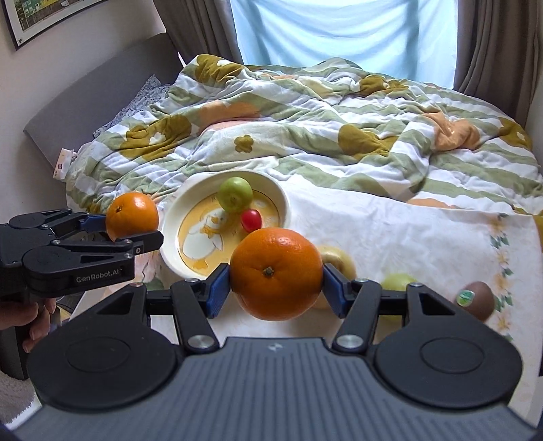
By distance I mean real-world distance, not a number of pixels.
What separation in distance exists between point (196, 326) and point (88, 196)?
1.041 m

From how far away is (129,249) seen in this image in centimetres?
16.6

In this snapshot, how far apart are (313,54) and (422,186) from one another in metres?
1.100

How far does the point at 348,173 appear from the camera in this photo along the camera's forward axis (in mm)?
611

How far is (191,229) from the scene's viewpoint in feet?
1.229

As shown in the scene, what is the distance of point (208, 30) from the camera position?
3.827ft

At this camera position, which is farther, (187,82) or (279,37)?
(279,37)

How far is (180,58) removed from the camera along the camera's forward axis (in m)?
1.391

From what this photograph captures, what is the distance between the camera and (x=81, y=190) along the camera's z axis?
2.635 ft

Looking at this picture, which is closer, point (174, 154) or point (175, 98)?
point (174, 154)

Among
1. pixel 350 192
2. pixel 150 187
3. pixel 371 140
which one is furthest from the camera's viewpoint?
pixel 150 187

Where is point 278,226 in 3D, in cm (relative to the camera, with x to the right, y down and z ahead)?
(0.7, 2.4, 34.5)

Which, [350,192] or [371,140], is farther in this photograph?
[371,140]

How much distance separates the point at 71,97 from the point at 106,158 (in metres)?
0.468

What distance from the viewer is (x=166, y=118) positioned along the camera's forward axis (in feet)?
3.060

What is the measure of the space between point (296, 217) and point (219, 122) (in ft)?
2.163

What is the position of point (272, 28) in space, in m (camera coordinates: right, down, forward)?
(-0.007, -1.070, 1.230)

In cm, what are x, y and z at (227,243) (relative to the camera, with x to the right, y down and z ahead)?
(-6.4, 4.9, 34.6)

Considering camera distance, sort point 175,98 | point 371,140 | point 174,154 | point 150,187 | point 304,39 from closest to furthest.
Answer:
point 371,140 < point 150,187 < point 174,154 < point 175,98 < point 304,39

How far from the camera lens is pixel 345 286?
10.0 centimetres

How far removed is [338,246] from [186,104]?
98.6 centimetres

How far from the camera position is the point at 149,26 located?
1.156 meters

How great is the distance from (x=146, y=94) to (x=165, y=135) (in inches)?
18.43
